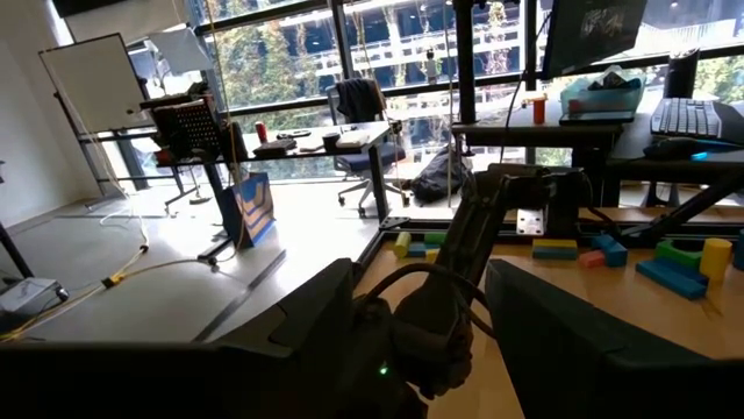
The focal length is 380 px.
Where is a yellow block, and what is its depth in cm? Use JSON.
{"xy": [716, 249], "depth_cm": 55.5}
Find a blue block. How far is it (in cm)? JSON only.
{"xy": [649, 268], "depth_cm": 59.5}
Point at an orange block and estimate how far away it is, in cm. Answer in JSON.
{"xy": [593, 257], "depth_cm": 64.2}
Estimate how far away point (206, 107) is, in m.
2.255
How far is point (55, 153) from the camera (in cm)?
438.9
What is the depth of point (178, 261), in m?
2.932
